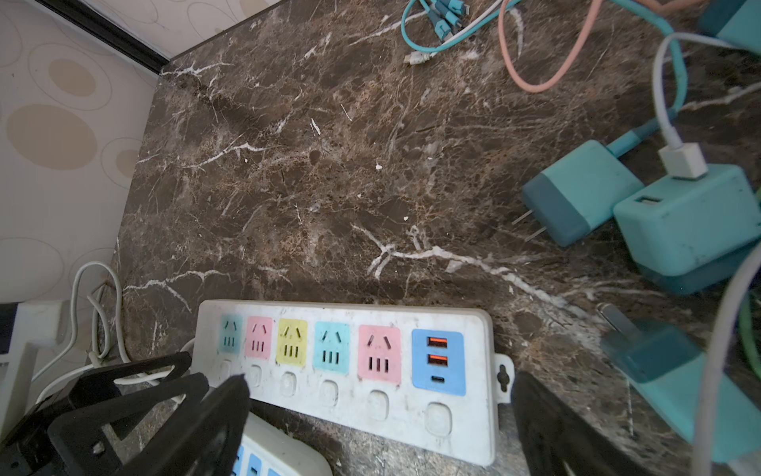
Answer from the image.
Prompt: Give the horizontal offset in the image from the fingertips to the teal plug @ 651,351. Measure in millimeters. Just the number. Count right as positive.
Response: 121

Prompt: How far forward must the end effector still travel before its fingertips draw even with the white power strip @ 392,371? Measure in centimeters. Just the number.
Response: 6.0

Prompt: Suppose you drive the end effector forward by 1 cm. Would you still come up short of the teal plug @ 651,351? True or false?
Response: true

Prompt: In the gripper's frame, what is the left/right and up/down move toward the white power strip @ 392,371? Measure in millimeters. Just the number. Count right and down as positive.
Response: 10, 70

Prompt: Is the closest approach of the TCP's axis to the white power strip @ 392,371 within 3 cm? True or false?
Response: false

